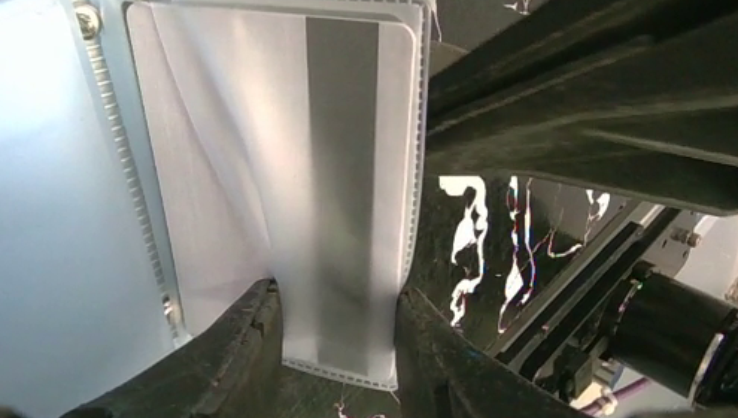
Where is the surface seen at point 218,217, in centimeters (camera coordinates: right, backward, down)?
(-3.2, -13.5, 0.2)

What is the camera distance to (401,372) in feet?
0.41

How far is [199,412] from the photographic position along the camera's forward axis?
0.07 metres

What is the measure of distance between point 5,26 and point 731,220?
583 mm

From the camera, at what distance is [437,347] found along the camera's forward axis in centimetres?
10.2

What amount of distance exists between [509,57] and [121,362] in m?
0.11

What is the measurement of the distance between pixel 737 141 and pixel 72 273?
5.23 inches

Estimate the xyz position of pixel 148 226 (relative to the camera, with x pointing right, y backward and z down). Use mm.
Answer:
(-48, -139, 4)

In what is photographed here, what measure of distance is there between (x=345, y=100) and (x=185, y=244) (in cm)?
5.1

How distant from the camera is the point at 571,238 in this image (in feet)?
1.09

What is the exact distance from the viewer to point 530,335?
0.34m

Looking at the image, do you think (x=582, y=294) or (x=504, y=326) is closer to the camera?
(x=504, y=326)

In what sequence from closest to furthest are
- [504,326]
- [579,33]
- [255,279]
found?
[579,33] → [255,279] → [504,326]

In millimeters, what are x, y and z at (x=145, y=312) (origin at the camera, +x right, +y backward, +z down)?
(-51, -146, 24)

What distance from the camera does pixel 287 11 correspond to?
11.2cm

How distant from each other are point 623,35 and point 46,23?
102mm

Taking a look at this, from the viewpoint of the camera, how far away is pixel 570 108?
11.5cm

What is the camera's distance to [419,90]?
0.12 metres

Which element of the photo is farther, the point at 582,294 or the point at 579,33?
the point at 582,294

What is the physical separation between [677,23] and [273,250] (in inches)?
3.42

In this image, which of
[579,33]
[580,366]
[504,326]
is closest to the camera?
[579,33]

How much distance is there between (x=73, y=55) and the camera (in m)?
0.12
